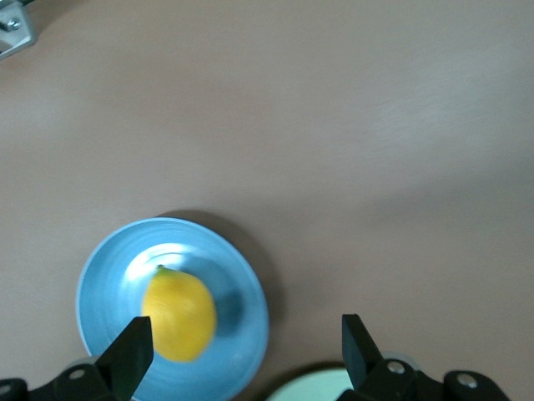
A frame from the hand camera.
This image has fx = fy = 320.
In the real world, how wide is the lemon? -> About 2.6 inches
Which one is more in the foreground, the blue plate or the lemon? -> The lemon
